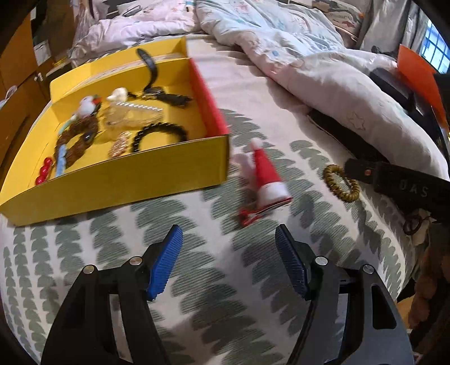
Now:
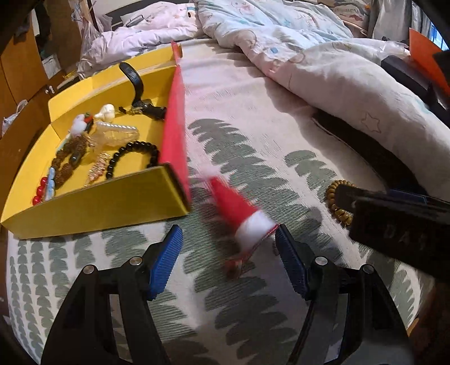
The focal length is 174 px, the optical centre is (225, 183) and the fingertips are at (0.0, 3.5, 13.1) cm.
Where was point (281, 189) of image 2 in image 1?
[291, 167]
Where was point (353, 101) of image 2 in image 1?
[343, 104]
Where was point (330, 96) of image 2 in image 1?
[325, 98]
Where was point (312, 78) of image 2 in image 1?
[310, 82]
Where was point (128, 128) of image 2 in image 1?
[152, 109]
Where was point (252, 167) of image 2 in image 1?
[267, 150]
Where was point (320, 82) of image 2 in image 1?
[317, 86]
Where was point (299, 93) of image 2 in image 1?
[297, 93]
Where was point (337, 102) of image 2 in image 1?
[330, 104]
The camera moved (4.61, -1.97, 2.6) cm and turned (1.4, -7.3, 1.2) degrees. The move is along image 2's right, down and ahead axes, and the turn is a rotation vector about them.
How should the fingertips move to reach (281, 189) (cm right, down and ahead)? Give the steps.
Same point in image 1: (291, 167)
Lens distortion: too large to triangulate
Depth: about 14.9 cm
Right of the camera = (x - centre x) * depth / focal length = (281 - 225) * 14.9 / 174 = 4.8 cm
Down from the camera = (y - centre y) * depth / focal length = (189 - 183) * 14.9 / 174 = 0.5 cm
From the fingertips = (right, down, depth) - fingertips = (4.8, 0.5, 14.9) - (0.0, 3.5, 13.1) = (4.8, -3.0, 1.8) cm
Would the fingertips close on that exact spot? no
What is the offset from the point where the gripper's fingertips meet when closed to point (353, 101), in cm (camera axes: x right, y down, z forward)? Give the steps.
Same point in image 1: (343, 104)
Lens distortion: too large to triangulate
Depth: about 15.6 cm
Right of the camera: about 15.9 cm
Down from the camera: about -10.2 cm
From the fingertips = (right, down, depth) - fingertips = (15.9, -10.2, 15.6) - (0.0, 3.5, 13.1) = (15.9, -13.7, 2.5) cm
Would the fingertips close on that exact spot? no
